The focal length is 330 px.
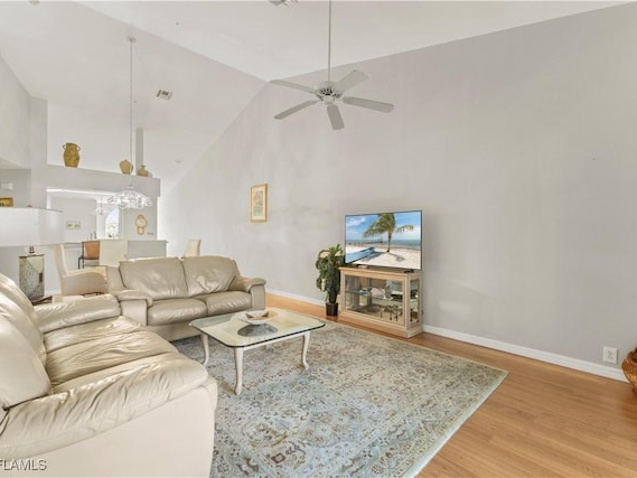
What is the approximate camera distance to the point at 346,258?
455 cm

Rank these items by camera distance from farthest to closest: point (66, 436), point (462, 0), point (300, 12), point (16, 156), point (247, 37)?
point (16, 156)
point (247, 37)
point (300, 12)
point (462, 0)
point (66, 436)

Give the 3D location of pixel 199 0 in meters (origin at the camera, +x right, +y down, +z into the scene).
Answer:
(-1.29, -2.60, 3.60)

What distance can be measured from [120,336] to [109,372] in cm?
67

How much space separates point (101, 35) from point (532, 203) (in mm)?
5804

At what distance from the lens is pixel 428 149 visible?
12.9ft

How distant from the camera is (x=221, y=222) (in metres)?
7.57

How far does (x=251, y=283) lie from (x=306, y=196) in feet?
6.67

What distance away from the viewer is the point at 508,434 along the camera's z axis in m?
1.99

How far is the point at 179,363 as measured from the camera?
4.88 feet

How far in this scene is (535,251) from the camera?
315 cm

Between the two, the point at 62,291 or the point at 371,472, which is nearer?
the point at 371,472

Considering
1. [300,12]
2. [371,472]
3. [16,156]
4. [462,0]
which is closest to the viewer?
[371,472]

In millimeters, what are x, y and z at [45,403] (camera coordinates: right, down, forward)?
(-990, 597, 1216)

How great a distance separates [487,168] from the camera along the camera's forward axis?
346cm

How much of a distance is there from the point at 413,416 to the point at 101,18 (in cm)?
574

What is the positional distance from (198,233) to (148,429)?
7.41 meters

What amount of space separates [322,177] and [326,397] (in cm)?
351

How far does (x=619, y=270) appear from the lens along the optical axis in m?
2.71

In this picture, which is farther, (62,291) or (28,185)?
(28,185)

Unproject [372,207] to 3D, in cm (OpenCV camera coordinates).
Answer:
(75, -44, 453)

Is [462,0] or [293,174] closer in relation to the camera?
[462,0]

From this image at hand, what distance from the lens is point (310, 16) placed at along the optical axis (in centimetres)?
352
